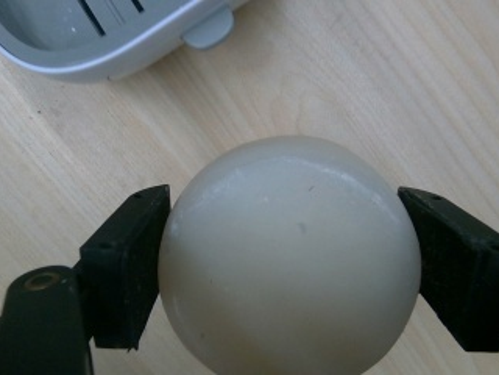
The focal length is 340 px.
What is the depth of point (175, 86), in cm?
16.2
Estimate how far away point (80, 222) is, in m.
0.17
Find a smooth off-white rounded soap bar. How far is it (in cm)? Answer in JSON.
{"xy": [290, 253], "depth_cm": 7.7}
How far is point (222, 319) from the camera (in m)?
0.08
